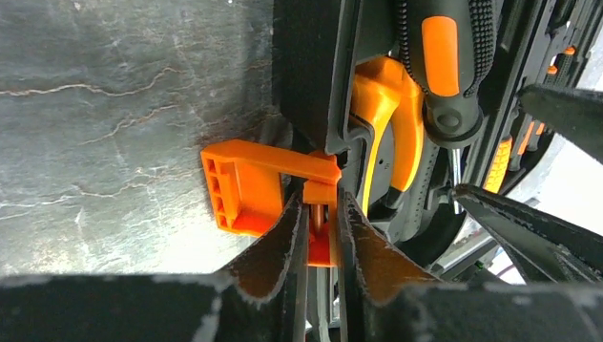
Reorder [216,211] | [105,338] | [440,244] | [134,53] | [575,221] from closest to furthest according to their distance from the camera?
[105,338]
[134,53]
[216,211]
[440,244]
[575,221]

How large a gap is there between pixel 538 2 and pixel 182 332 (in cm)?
21.8

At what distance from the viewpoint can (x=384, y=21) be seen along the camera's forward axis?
0.126m

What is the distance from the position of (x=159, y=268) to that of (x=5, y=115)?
7.7 cm

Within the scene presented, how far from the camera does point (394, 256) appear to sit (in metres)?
0.087

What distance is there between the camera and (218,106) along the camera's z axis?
0.137m

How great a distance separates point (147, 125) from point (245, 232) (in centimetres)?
5.3

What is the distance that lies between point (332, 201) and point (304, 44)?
0.161 ft

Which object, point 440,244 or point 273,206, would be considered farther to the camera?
point 440,244

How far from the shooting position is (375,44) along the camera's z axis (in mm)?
128

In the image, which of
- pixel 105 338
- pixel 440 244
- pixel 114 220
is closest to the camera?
pixel 105 338

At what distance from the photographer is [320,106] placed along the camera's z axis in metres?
0.126

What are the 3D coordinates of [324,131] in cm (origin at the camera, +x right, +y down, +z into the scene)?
(0.7, -1.2, 12.8)

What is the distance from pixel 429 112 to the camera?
15.9 centimetres

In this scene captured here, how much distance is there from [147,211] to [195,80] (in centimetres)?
4.6

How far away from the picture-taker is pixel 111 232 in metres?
0.134

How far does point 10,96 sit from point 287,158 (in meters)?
0.074

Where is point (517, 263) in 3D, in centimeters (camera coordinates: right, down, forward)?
(8.6, 3.7, 15.9)

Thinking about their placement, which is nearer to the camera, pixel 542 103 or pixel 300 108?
pixel 300 108

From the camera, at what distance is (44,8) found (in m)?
0.092

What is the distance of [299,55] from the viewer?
128mm

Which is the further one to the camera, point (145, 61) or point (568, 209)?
point (568, 209)

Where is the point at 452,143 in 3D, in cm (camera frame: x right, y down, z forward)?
(6.2, -1.1, 16.6)
